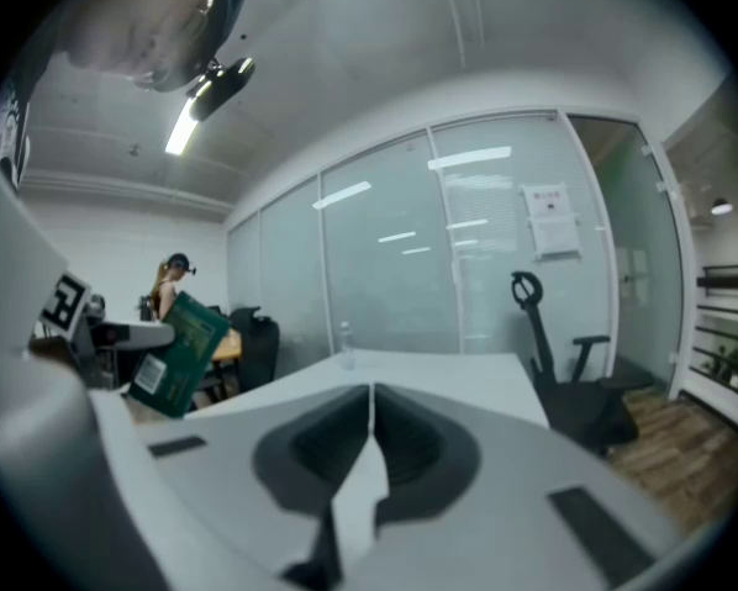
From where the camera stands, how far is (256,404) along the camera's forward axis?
558 mm

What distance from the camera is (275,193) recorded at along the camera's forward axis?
1.976 meters

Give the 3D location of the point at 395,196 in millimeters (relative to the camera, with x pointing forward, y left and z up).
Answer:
(1296, -199, 747)

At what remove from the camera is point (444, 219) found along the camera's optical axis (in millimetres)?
1143

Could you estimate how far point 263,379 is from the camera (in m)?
0.888

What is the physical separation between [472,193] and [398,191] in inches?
21.02

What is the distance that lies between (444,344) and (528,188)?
119.3 cm

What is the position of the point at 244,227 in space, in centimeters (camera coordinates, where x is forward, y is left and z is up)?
(233.7, 181.5, 99.2)

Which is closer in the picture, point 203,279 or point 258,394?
point 258,394

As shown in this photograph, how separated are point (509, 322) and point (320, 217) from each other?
68.51 inches

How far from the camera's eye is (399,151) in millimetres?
1258

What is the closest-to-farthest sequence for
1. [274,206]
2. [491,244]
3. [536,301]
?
[536,301] < [491,244] < [274,206]

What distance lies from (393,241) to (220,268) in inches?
117.05

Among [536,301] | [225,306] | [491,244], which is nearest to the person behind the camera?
[536,301]

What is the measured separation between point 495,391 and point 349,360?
62.8 cm

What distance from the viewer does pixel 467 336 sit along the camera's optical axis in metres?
1.113

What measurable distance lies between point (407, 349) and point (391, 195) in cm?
116.8

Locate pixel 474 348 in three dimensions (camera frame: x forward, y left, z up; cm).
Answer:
(109.2, -69.1, -34.9)

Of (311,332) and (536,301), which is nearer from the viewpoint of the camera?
(536,301)

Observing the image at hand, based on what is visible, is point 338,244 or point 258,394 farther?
point 338,244

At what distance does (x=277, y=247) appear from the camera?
1.966 m

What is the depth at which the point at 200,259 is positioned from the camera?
2.369 metres

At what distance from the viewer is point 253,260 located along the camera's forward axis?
7.286 ft
